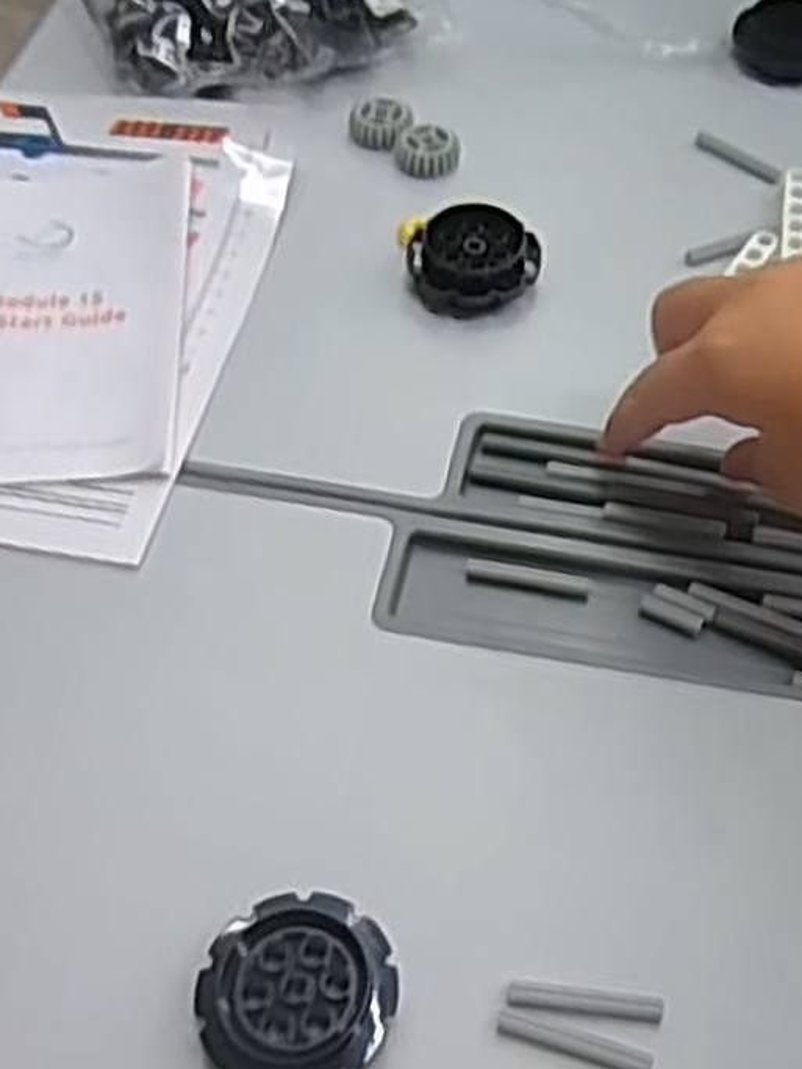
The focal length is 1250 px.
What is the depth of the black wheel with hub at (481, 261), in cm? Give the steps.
Edges: (404, 260), (542, 260)
Actual size ≈ 5.1 cm
Apparent size = 542 - 404 = 138 px
Distance from the camera = focal length * actual size / apparent size = 1250 * 5.1 / 138 = 46.2 cm
